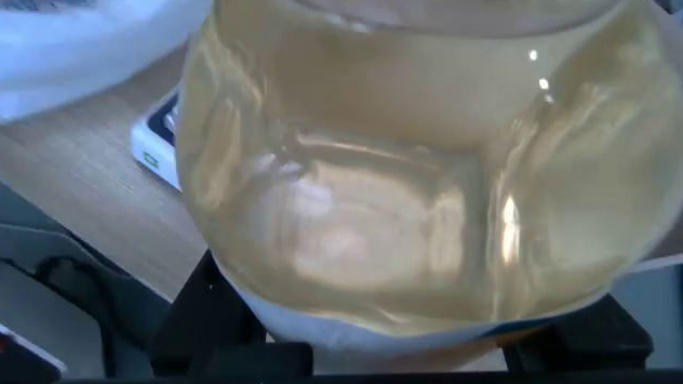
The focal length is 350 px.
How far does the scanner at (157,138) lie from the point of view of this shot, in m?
0.346 metres

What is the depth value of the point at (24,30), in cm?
31.8 centimetres

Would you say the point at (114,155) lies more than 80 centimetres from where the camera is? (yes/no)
No

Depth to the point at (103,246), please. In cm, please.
35.2 centimetres

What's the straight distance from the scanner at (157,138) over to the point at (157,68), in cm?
14.3 centimetres

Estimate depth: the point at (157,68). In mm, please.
435 millimetres

